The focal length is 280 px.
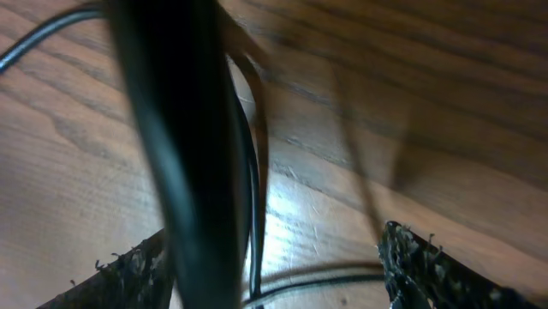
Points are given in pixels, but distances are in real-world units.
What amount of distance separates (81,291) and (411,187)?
0.358ft

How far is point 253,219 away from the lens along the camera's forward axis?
0.12m

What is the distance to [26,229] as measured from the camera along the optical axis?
0.505 ft

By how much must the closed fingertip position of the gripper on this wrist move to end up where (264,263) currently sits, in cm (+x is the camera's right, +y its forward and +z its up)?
(-0.3, 4.0, -1.9)

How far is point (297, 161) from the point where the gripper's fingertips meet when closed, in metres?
0.04

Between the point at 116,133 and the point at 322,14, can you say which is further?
the point at 116,133

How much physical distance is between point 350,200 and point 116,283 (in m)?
0.09

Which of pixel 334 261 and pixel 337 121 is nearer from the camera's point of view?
pixel 337 121

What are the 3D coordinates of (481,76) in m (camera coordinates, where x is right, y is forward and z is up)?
(0.069, 0.091, 0.025)

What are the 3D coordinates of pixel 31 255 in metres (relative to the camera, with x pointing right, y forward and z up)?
(-0.141, 0.161, -0.060)

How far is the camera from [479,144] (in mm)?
98

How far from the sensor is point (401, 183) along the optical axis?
0.11 m

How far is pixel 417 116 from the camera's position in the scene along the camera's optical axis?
0.323 ft

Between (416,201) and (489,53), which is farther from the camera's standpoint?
(416,201)

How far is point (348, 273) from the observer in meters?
0.13

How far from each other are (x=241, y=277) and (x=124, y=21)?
12.3 centimetres

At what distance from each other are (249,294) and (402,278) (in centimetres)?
9.5

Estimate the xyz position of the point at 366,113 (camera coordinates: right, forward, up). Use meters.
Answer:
(0.034, 0.101, 0.014)

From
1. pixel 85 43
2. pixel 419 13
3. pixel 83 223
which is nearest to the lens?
pixel 419 13

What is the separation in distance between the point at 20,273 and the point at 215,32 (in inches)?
7.51

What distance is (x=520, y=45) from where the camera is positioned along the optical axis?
86 millimetres

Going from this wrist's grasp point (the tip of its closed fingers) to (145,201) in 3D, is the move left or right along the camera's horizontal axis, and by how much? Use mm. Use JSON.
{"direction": "left", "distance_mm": 60}

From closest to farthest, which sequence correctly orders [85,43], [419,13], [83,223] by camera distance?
[419,13] → [85,43] → [83,223]

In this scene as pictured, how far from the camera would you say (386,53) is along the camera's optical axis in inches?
3.66

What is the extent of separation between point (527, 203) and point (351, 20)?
0.10 m

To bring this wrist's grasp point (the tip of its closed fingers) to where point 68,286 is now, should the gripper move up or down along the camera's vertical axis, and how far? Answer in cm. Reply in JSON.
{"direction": "down", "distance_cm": 4.5}

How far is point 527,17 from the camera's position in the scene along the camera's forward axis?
8.3 cm
